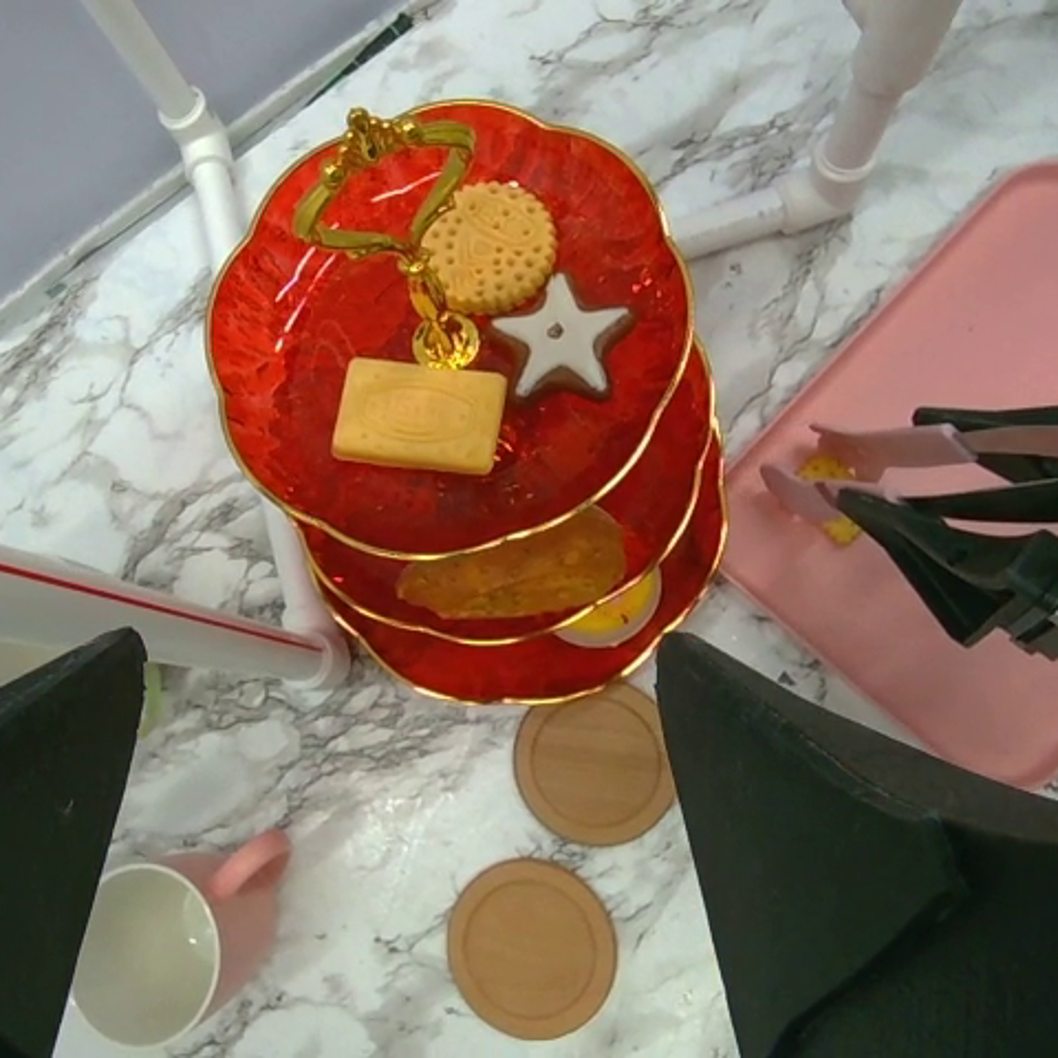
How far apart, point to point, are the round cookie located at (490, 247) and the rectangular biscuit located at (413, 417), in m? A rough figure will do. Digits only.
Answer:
0.06
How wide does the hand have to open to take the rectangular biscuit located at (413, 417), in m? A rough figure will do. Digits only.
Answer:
0.04
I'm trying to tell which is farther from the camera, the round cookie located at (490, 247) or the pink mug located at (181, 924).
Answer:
pink mug
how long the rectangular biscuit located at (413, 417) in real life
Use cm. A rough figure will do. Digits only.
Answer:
5
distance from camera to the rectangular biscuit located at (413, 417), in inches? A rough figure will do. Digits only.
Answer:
11
